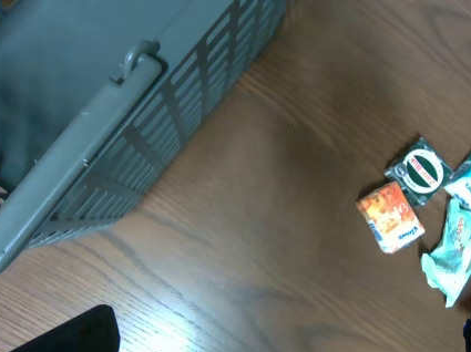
How wide does the package at (386,209) measure (mm)? Write numbers in words.
fifty-four millimetres
What's the camera depth reading for the package at (386,209) (mm)? Write numbers in words.
four hundred thirty millimetres
